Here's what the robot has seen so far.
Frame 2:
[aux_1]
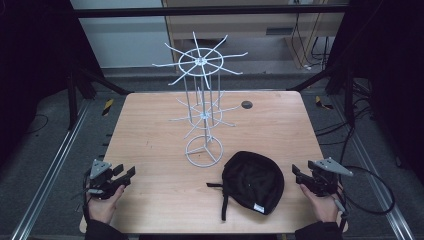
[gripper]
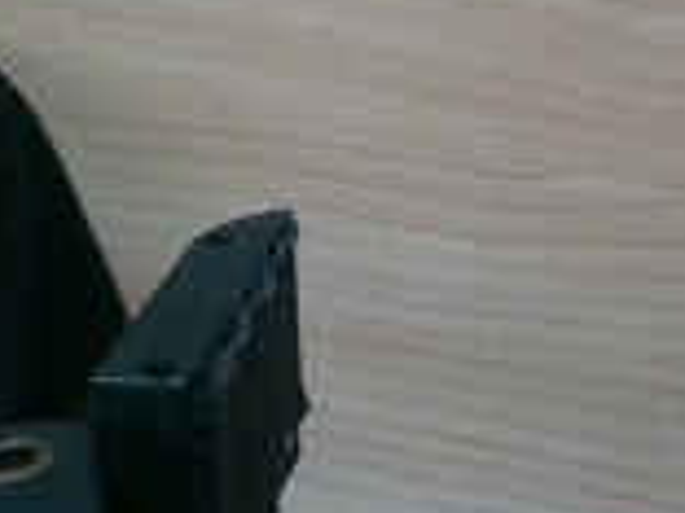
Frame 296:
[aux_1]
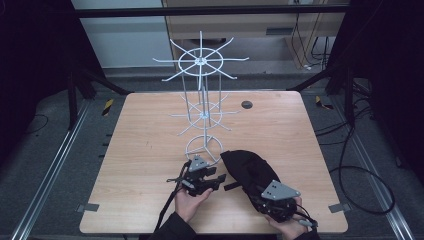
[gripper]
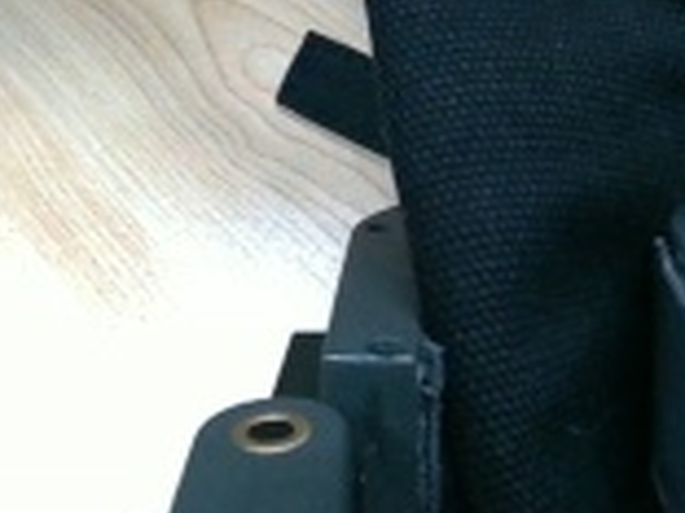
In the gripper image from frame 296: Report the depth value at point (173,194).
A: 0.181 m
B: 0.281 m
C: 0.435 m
A: 0.181 m
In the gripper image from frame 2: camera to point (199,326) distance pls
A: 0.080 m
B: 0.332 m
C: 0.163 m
A: 0.080 m
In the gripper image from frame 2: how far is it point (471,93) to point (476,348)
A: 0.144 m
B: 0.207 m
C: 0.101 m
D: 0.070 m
D: 0.070 m
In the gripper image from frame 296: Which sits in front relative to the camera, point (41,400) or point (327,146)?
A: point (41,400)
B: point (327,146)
A: point (41,400)
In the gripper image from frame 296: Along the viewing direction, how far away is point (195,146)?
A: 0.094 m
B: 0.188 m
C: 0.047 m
B: 0.188 m
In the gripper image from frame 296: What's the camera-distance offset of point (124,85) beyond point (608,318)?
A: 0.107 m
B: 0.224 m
A: 0.107 m
